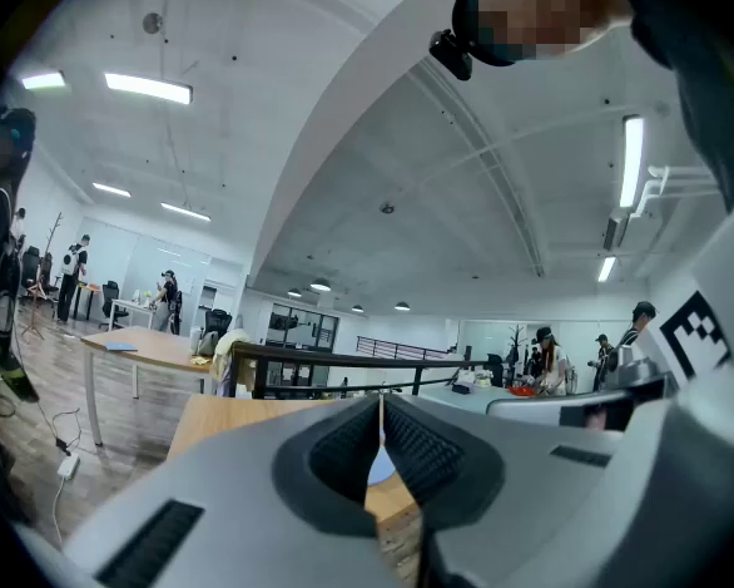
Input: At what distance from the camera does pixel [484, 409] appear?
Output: About 1122 mm.
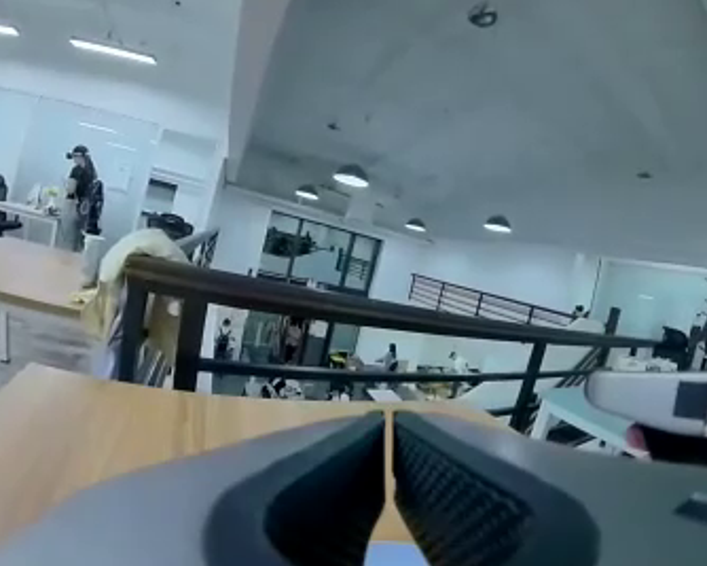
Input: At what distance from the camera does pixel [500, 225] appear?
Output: About 5347 mm.
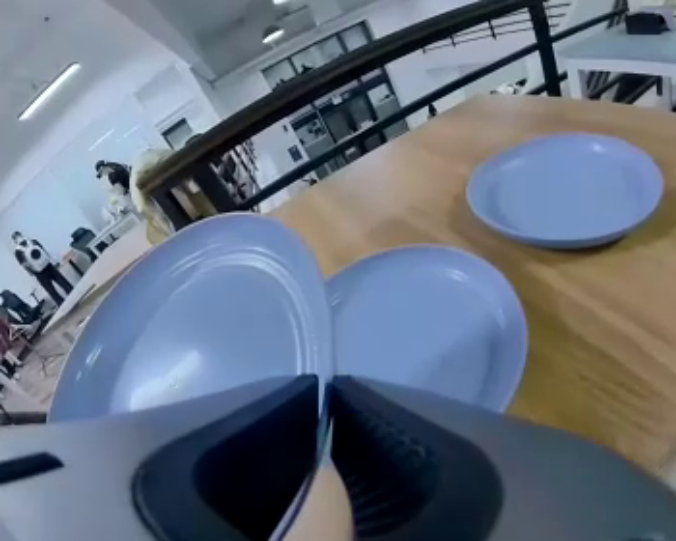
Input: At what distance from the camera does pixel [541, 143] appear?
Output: About 373 mm.
